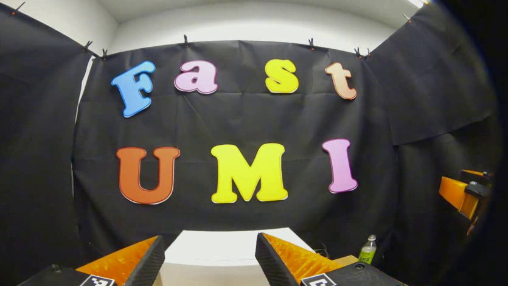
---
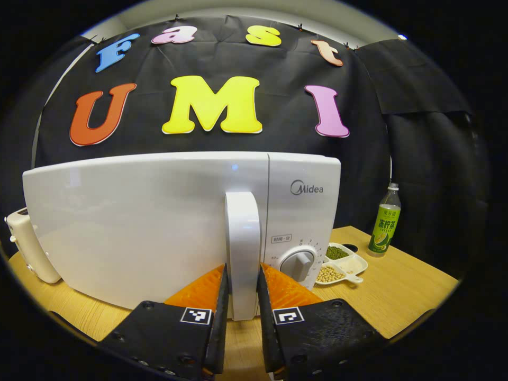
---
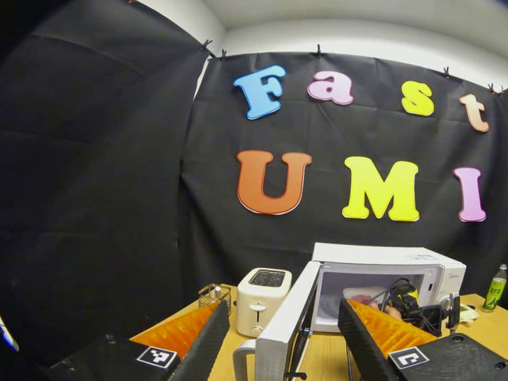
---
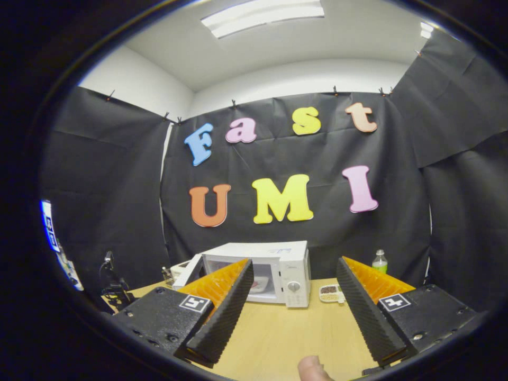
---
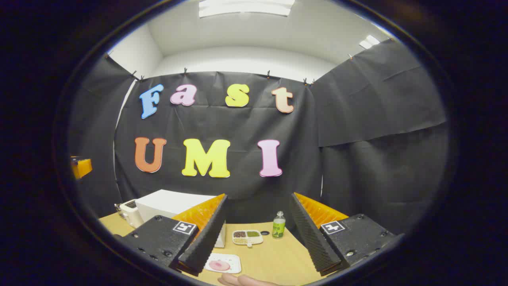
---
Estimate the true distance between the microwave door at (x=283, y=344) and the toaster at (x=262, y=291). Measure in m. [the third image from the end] 0.311 metres
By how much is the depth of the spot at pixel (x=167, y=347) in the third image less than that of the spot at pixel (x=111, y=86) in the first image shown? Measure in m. 0.717 metres
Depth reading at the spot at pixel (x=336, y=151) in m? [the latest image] 0.779 metres
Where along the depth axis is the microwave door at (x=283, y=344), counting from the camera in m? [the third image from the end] 0.144 metres
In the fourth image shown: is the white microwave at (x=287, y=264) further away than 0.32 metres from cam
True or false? true
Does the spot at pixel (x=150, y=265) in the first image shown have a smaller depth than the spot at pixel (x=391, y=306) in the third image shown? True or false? true
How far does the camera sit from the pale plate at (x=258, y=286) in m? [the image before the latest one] 0.623 metres
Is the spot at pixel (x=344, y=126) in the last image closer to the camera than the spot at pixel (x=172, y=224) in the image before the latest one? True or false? true
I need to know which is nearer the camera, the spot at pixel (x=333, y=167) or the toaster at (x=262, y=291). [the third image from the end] the toaster at (x=262, y=291)
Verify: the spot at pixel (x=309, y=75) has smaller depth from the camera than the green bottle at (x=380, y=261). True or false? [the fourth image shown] false
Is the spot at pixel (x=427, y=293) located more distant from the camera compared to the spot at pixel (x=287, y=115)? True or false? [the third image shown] false
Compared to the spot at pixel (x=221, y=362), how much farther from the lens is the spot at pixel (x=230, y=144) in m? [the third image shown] 0.643 metres
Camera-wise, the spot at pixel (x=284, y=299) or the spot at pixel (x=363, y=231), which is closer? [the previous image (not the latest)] the spot at pixel (x=284, y=299)
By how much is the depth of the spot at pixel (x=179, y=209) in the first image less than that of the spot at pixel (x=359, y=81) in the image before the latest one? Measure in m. 0.237 metres
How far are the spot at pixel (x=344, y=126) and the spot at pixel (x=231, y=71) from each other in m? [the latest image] 1.006 metres
